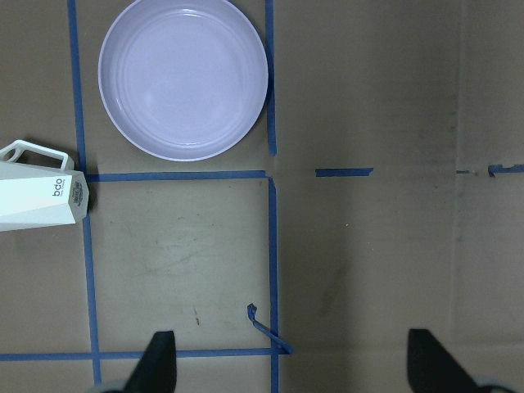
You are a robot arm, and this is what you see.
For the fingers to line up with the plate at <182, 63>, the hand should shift 11.2 cm to the left.
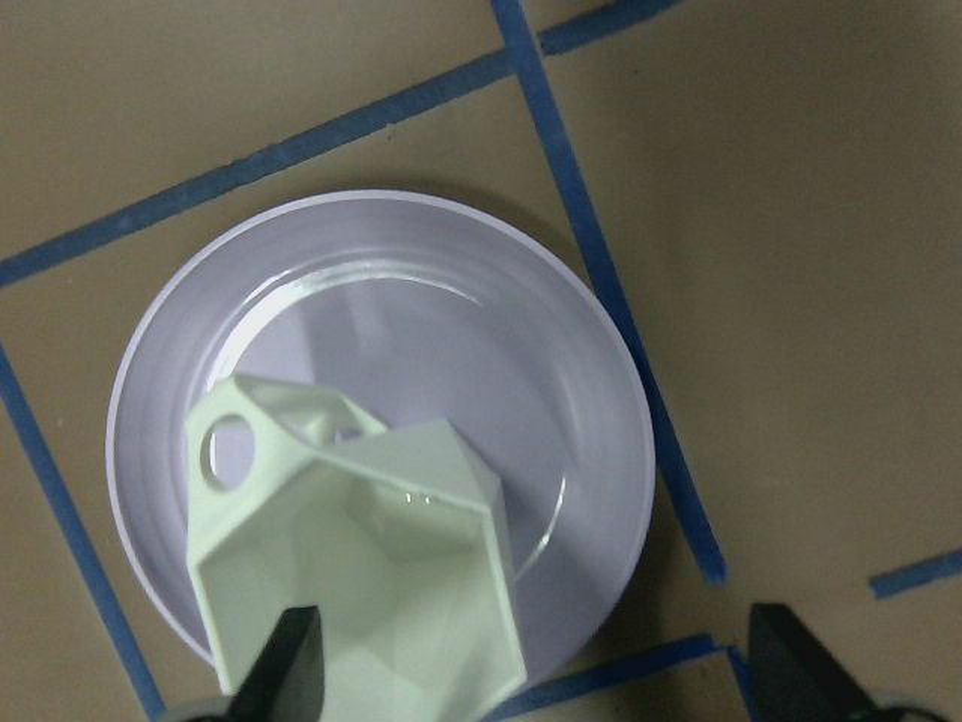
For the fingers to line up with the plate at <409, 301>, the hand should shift 4.1 cm to the left.
